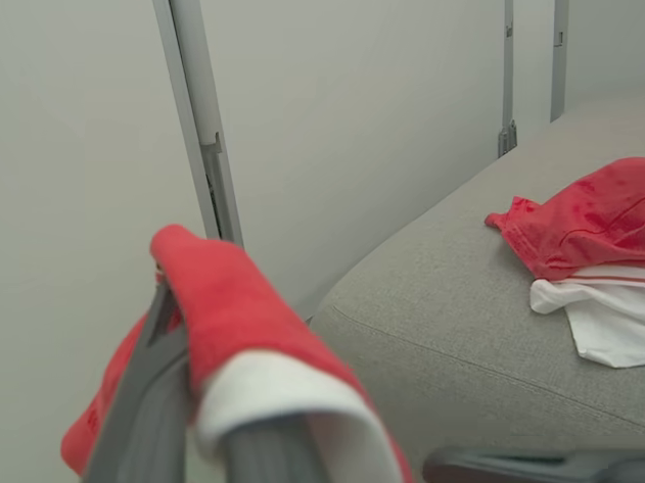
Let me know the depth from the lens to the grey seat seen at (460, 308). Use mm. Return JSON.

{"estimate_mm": 526}

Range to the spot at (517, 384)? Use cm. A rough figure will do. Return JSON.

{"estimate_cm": 46}

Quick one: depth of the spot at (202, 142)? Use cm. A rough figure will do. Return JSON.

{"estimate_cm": 73}

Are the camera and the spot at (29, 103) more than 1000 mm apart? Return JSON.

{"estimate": false}

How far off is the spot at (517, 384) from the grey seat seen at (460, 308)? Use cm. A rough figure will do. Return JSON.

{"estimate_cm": 9}

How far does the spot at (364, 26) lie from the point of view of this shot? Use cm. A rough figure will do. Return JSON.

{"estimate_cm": 97}

